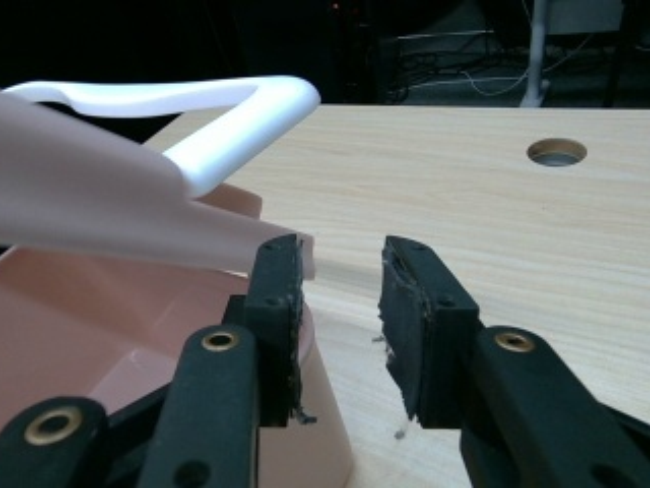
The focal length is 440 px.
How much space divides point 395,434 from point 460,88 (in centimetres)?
185.0

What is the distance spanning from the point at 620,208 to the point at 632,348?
133 mm

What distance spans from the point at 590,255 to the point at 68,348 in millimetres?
380

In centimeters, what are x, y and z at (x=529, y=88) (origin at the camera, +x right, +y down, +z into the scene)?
(72.3, -55.3, 160.0)

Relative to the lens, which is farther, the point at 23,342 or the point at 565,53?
the point at 565,53

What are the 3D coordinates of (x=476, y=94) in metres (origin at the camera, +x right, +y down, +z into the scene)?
(0.604, -0.599, 1.798)

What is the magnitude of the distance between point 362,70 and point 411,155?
149.8 centimetres

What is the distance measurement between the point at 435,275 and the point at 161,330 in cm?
28.1

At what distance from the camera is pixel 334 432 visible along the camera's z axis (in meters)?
0.210

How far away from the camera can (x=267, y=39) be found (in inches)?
62.90

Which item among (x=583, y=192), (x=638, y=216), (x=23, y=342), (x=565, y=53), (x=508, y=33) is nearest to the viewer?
(x=23, y=342)

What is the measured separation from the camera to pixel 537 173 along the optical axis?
41.0cm

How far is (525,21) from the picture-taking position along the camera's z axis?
1.801m

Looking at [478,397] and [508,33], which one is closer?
[478,397]

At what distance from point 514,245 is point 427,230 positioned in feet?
0.229

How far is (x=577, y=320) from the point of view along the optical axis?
0.293m

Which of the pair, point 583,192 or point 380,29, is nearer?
point 583,192

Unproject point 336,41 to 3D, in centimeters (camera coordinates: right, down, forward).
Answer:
(4.1, -77.4, 168.9)

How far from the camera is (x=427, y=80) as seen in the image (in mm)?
1982

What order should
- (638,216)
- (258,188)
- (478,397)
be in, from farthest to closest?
(258,188)
(638,216)
(478,397)

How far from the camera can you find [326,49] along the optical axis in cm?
164.9

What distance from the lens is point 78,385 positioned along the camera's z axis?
313mm

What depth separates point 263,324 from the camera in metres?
0.075
